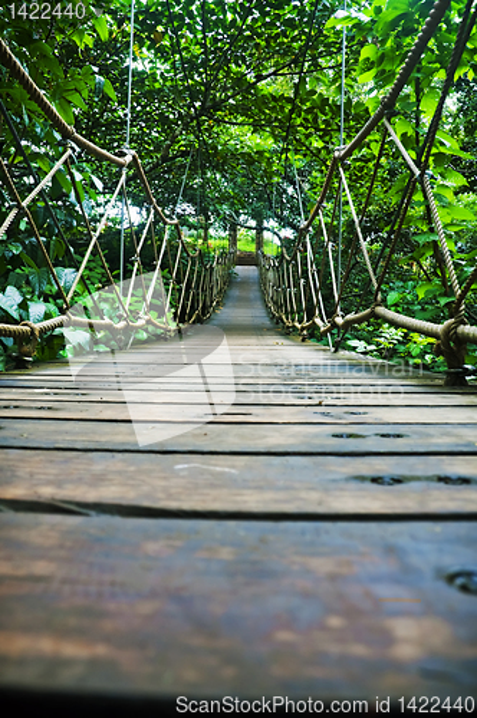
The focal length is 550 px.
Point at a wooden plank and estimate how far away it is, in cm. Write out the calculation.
Pixel: (239, 375)
Edges: (2, 375), (476, 388)
Apparent size = sqrt((476 - 2)^2 + (388 - 375)^2) = 474 px
Real size ≈ 110.0 cm
Depth = focal length * real size / apparent size = 550 * 110.0 / 474 = 127.6 cm
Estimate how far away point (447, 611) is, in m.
0.407
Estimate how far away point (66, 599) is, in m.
0.416
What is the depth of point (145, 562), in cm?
44.8
